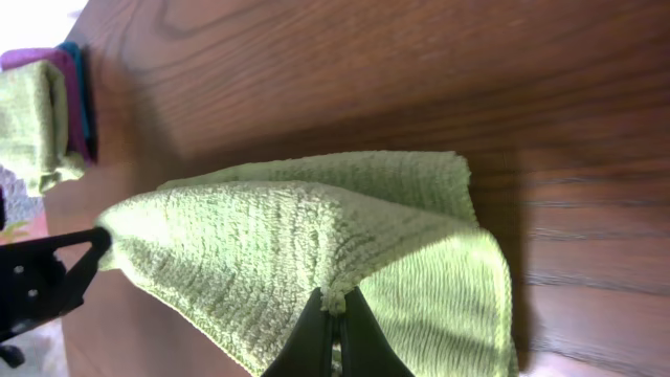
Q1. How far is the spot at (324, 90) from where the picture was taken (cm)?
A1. about 18.1 cm

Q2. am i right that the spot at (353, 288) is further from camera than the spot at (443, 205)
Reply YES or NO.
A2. NO

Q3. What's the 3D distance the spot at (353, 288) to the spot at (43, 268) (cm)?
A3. about 30.9 cm

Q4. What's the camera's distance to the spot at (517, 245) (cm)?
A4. about 12.6 cm

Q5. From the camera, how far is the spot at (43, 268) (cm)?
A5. about 27.6 cm

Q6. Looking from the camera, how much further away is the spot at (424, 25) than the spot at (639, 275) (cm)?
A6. about 3.7 cm

